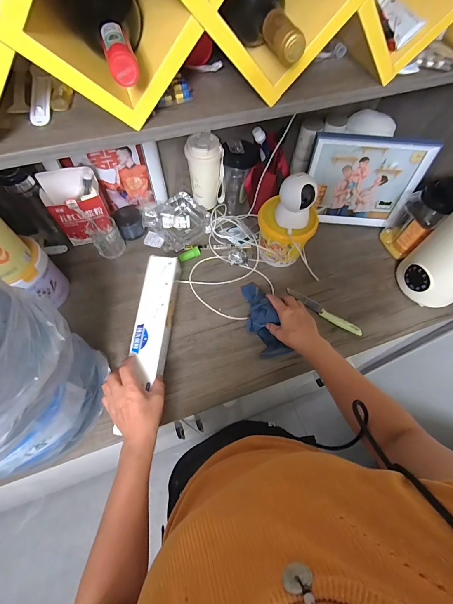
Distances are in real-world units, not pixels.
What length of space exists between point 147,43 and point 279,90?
172mm

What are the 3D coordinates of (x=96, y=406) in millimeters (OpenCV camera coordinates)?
(-243, 195, 529)

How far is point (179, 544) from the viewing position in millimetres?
271

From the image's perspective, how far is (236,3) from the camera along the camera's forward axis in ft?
1.142

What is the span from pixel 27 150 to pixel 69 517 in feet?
4.855

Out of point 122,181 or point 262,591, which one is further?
point 122,181

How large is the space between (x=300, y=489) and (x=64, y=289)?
0.630m

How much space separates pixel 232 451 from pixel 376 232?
0.682 metres

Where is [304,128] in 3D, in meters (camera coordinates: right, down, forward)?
(0.204, -0.453, 0.739)

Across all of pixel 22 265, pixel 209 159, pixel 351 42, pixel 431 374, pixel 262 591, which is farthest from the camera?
pixel 431 374

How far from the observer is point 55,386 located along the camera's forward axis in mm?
393

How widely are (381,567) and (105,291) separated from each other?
0.663 m

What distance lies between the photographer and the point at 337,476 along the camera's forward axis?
10.52 inches

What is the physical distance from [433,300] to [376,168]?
0.339m

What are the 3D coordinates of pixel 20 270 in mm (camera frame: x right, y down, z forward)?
(-389, -60, 534)

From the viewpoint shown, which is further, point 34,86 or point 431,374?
point 431,374

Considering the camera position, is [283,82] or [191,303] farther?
[191,303]

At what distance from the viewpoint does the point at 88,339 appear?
2.029 ft

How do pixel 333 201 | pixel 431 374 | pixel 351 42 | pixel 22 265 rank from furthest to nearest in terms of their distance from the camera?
pixel 431 374 > pixel 333 201 > pixel 22 265 > pixel 351 42

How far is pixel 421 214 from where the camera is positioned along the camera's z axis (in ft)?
2.150

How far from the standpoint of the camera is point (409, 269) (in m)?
0.656

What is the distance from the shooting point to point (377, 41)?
359 mm

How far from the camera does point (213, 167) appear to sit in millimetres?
697
